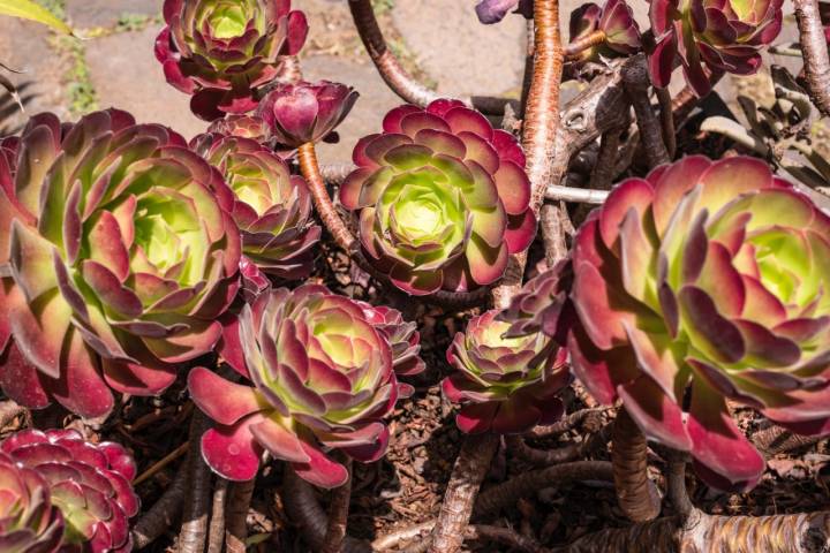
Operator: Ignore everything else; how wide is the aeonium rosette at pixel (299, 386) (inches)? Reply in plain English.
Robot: About 5 in, judging by the image.
